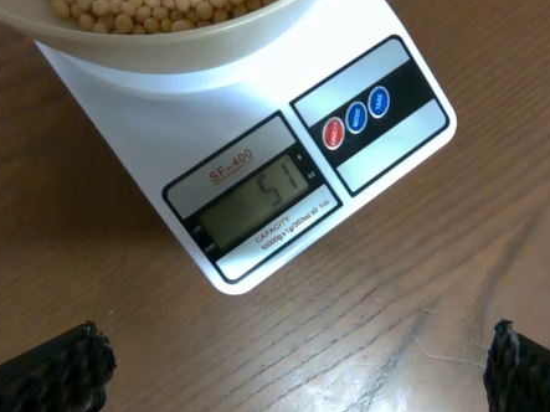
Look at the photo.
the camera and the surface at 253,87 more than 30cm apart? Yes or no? no
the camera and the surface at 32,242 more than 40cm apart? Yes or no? no
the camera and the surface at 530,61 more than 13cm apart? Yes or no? yes
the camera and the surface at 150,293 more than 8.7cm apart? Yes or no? yes
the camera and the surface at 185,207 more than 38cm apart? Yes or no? no
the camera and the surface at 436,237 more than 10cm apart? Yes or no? yes
